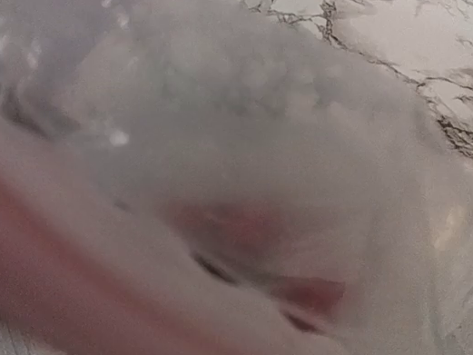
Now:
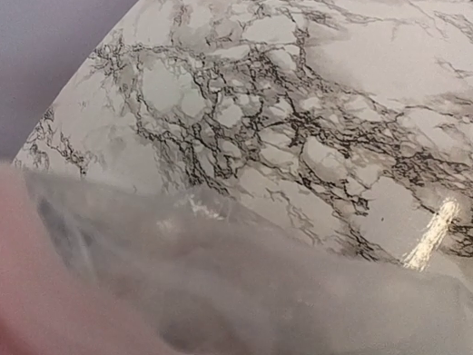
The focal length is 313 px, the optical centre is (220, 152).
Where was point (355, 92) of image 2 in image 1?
[379, 61]
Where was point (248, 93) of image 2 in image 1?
[275, 58]
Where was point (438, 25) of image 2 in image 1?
[460, 7]
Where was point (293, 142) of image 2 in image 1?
[318, 105]
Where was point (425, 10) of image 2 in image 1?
out of view
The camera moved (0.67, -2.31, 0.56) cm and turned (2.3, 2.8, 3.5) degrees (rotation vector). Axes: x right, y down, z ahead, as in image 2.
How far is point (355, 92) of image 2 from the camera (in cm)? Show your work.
Match in image 1: (379, 61)
Lens distortion: too large to triangulate
Estimated depth ≈ 21.8 cm
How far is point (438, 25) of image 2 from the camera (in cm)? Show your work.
Match in image 1: (460, 7)
Lens distortion: too large to triangulate
Estimated depth ≈ 20.4 cm
